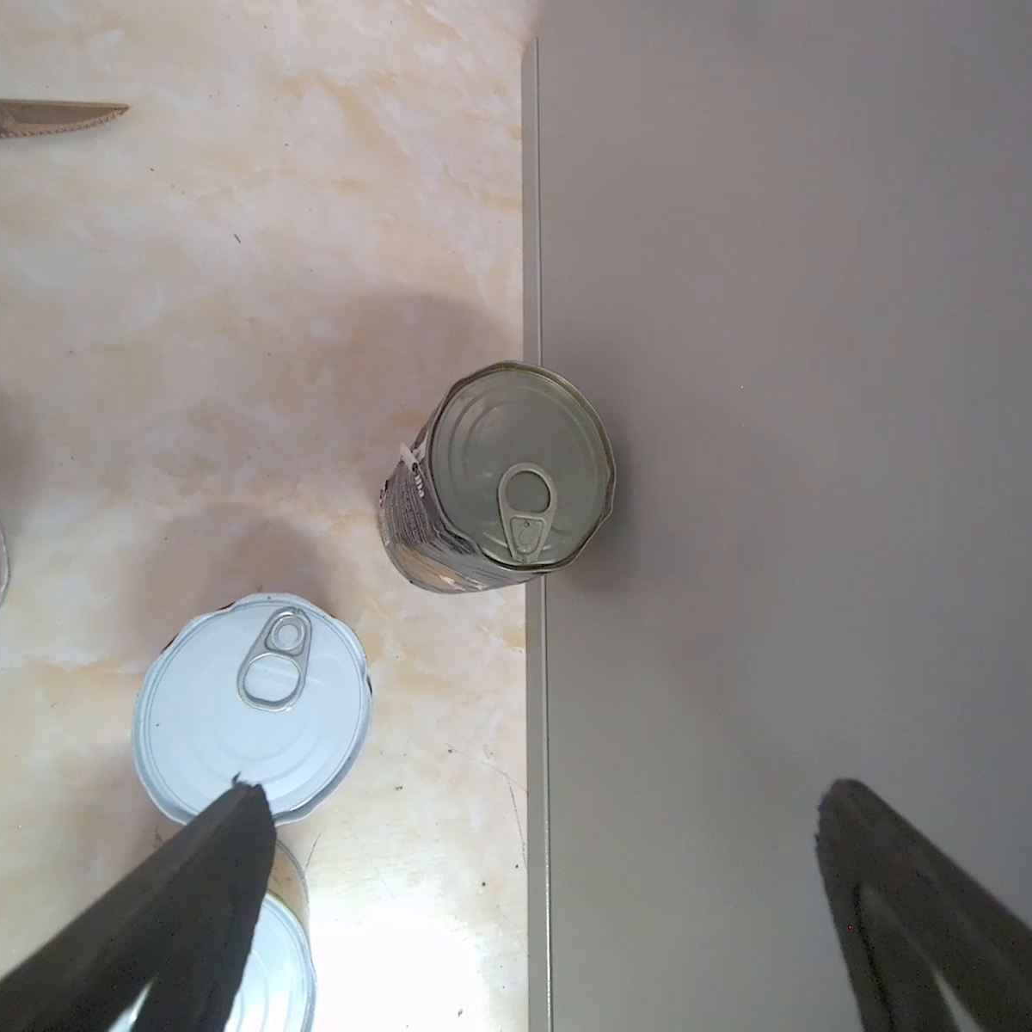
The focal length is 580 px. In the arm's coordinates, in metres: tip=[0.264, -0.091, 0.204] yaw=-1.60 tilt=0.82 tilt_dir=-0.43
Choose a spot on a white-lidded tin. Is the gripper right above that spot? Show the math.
White-lidded tin: pixel (254, 706)
Going straight down, the gripper lands at: (372, 720)
Offset right in the image ~ -0.048 m
Offset up in the image ~ 0.011 m
Image right, in the arm's axes = (cos(yaw), sin(yaw)) = (cos(-1.60), sin(-1.60)) = (-0.029, -1.000)
Image up, in the arm's axes = (-sin(yaw), cos(yaw)) = (1.000, -0.029)
Move = offset right * image right + offset up * image up = -0.048 * (-0.029, -1.000) + 0.011 * (1.000, -0.029) = (0.012, 0.048) m
New position = tip + move = (0.264, -0.091) + (0.012, 0.048) = (0.276, -0.043) m
Length of the move = sqrt(0.012**2 + 0.048**2) = 0.049 m
Lined up (within 0.02 m)? 0.049 >= 0.02, so no
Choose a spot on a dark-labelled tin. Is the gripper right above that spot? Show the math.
Dark-labelled tin: pixel (514, 474)
Going straight down, the gripper lands at: (372, 720)
Offset right in the image ~ 0.030 m
Offset up in the image ~ 0.084 m
Image right, in the arm's axes = (cos(yaw), sin(yaw)) = (cos(-1.60), sin(-1.60)) = (-0.029, -1.000)
Image up, in the arm's axes = (-sin(yaw), cos(yaw)) = (1.000, -0.029)
Move = offset right * image right + offset up * image up = 0.030 * (-0.029, -1.000) + 0.084 * (1.000, -0.029) = (0.083, -0.032) m
New position = tip + move = (0.264, -0.091) + (0.083, -0.032) = (0.347, -0.123) m
Length of the move = sqrt(0.083**2 + (-0.032)**2) = 0.089 m
Lined up (within 0.02 m)? 0.089 >= 0.02, so no
